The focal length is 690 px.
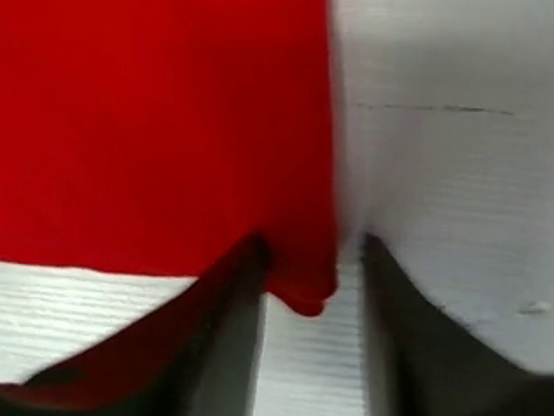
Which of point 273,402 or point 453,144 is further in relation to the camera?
point 273,402

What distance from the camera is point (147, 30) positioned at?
127 mm

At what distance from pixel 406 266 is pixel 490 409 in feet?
0.354

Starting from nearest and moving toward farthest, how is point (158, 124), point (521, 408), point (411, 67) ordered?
point (521, 408)
point (411, 67)
point (158, 124)

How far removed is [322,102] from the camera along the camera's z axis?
12.7 centimetres

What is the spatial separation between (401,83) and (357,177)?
2.4cm

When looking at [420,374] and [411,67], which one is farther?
[411,67]

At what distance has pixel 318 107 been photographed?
0.418ft

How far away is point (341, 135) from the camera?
0.130 m

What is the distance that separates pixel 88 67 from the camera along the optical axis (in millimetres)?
136

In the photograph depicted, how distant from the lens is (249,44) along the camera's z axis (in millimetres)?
123

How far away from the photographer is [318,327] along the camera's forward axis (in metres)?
0.169

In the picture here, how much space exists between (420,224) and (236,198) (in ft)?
0.127

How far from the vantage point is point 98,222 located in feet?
0.538

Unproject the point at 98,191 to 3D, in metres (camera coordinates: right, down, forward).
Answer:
(-0.039, -0.004, 0.157)

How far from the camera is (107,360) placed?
0.083 meters

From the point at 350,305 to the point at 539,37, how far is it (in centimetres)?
7.8

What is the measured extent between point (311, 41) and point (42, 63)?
0.182ft

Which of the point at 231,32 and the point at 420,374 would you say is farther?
the point at 231,32

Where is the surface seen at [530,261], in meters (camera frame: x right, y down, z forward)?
(0.052, 0.011, 0.137)

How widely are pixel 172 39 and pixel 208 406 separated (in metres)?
0.069

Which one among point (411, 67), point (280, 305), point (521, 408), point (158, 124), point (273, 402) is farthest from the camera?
point (273, 402)

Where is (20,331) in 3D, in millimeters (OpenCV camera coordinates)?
(-74, 35, 207)
